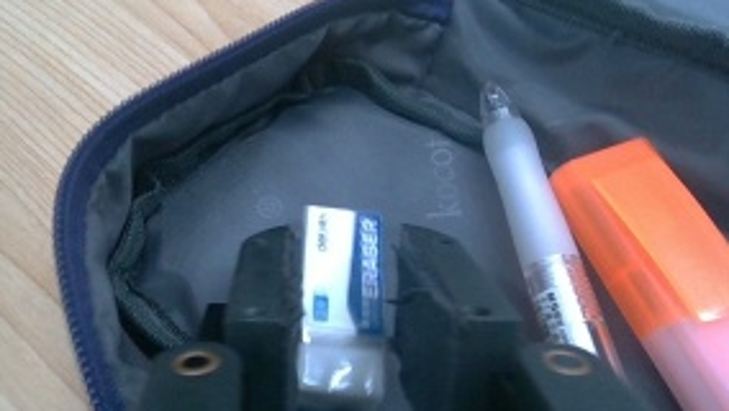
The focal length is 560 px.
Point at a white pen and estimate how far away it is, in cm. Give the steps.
Pixel: (558, 286)
Endpoints: (515, 242), (565, 223)
Span in the image = sqrt((565 - 515)**2 + (242 - 223)**2) = 53 px
Actual span ~ 1.1 cm
Depth = focal length * actual span / span in the image = 560 * 1.1 / 53 = 11.6 cm
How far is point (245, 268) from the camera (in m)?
0.087
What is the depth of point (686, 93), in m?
0.129
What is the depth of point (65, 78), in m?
0.182
